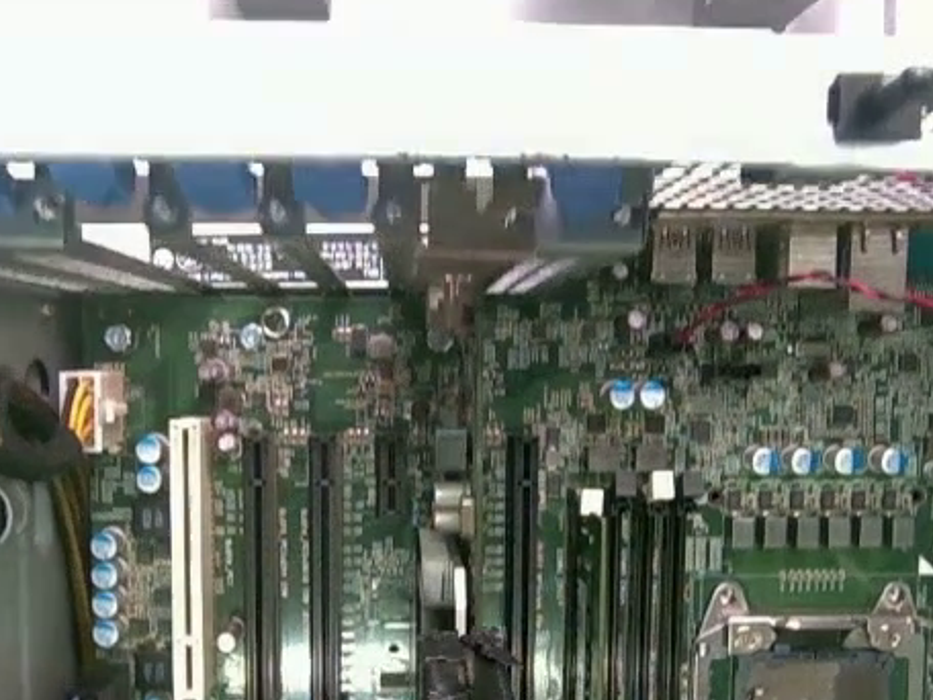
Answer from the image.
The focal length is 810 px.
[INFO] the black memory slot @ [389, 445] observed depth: 251 millimetres.
